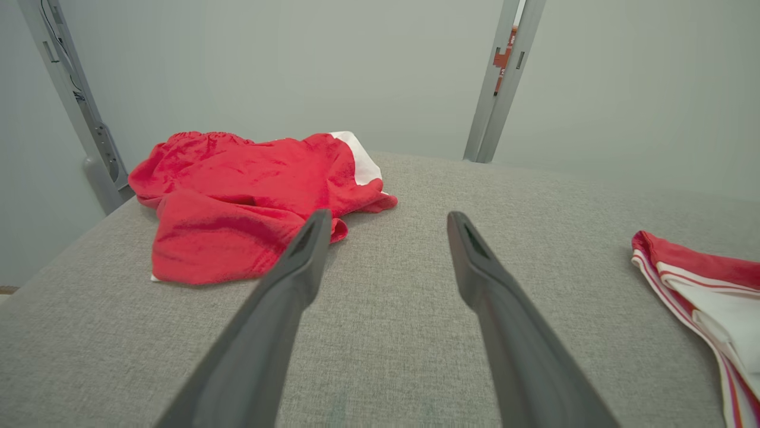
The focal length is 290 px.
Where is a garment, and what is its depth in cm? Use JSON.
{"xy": [233, 191], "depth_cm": 24.2}
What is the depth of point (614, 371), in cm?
17.8
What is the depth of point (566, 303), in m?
0.217
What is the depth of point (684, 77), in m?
0.595
